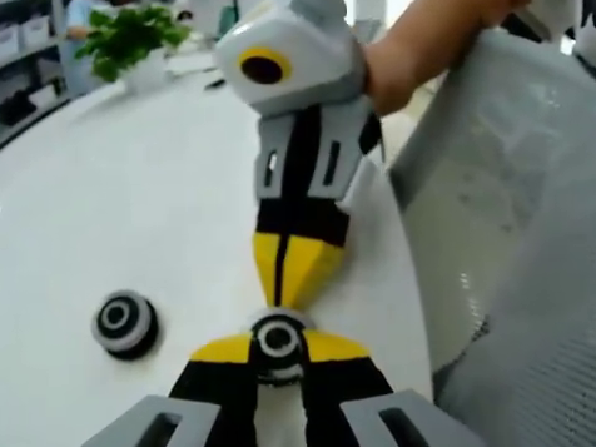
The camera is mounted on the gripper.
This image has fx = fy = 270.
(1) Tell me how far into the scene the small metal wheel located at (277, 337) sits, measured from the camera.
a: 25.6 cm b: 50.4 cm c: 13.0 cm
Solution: c
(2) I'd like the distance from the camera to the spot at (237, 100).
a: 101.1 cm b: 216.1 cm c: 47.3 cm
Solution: c
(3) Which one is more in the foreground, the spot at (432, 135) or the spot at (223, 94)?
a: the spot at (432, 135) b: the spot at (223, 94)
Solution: a
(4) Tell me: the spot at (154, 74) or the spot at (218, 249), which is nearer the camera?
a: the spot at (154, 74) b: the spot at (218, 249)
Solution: b
